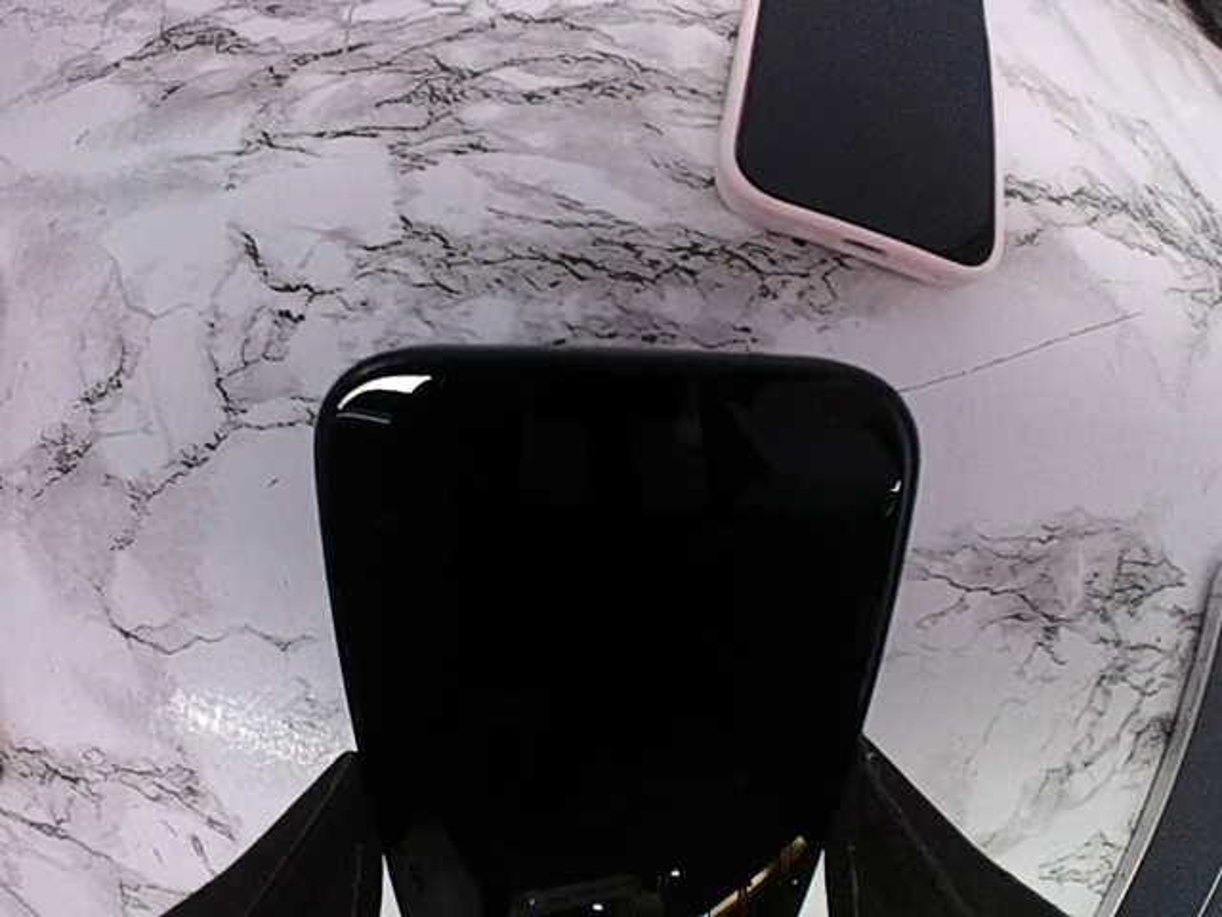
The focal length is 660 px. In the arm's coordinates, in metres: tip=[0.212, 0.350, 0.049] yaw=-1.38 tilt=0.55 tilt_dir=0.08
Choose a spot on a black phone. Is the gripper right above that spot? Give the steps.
Black phone: pixel (608, 612)
Going straight down, the gripper lands at: (602, 787)
Error right in the image: about 0.000 m
Error up in the image: about 0.031 m
Image right, in the arm's axes = (cos(yaw), sin(yaw)) = (cos(-1.38), sin(-1.38)) = (0.190, -0.982)
Image up, in the arm's axes = (-sin(yaw), cos(yaw)) = (0.982, 0.190)
Move = error right * image right + error up * image up = 0.000 * (0.190, -0.982) + 0.031 * (0.982, 0.190) = (0.030, 0.006) m
New position = tip + move = (0.212, 0.350) + (0.030, 0.006) = (0.242, 0.356) m
Length of the move = sqrt(0.030^2 + 0.006^2) = 0.031 m
Lined up (within 0.02 m)? 0.031 >= 0.02, so no
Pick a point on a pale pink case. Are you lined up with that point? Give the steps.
Pale pink case: pixel (869, 125)
Going straight down, the gripper lands at: (602, 787)
Error right in the image: about 0.070 m
Error up in the image: about 0.133 m
Image right, in the arm's axes = (cos(yaw), sin(yaw)) = (cos(-1.38), sin(-1.38)) = (0.190, -0.982)
Image up, in the arm's axes = (-sin(yaw), cos(yaw)) = (0.982, 0.190)
Move = error right * image right + error up * image up = 0.070 * (0.190, -0.982) + 0.133 * (0.982, 0.190) = (0.144, -0.043) m
New position = tip + move = (0.212, 0.350) + (0.144, -0.043) = (0.356, 0.307) m
Length of the move = sqrt(0.144^2 + (-0.043)^2) = 0.150 m
Lined up (within 0.02 m)? 0.150 >= 0.02, so no
